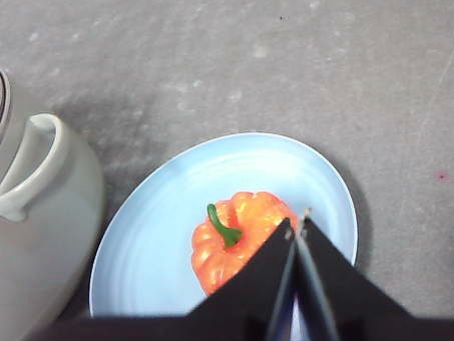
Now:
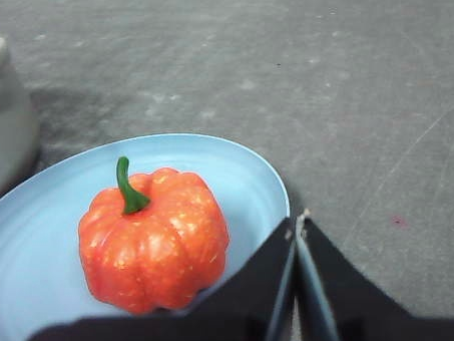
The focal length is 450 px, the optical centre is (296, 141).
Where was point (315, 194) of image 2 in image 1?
[361, 163]
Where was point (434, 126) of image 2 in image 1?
[452, 62]
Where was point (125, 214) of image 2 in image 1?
[227, 248]
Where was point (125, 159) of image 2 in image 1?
[211, 205]
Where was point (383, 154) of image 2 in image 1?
[411, 106]
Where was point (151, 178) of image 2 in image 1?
[232, 206]
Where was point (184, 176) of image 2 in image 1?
[259, 198]
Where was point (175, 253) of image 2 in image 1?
hidden
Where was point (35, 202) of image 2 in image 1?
[129, 232]
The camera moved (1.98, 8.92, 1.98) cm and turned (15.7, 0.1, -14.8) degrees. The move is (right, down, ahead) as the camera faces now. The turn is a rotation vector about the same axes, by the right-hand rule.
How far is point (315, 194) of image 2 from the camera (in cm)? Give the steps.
Match in image 1: (361, 163)
Lens distortion: small
Corrected for the turn = (361, 163) rotated by (-15.7, -0.1, 14.8) degrees = (339, 307)
Disparity in y = 307 - 194 = 113 px
Pixels from centre = 307 - 141 = 166 px
Depth = (focal length · move down - pixels from centre · move ahead) / disparity = (450 · 8.92 - 166 · 1.98) / 113 = (4014 - 328.68) / 113 = 3685.32 / 113 = 32.6 cm
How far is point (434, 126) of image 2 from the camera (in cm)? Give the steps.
Match in image 1: (452, 62)
Lens distortion: small
Corrected for the turn = (452, 62) rotated by (-15.7, -0.1, 14.8) degrees = (451, 227)
Disparity in y = 227 - 126 = 101 px
Pixels from centre = 227 - 141 = 86 px
Depth = (focal length · move down - pixels from centre · move ahead) / disparity = (450 · 8.92 - 86 · 1.98) / 101 = (4014 - 170.28) / 101 = 3843.72 / 101 = 38.1 cm
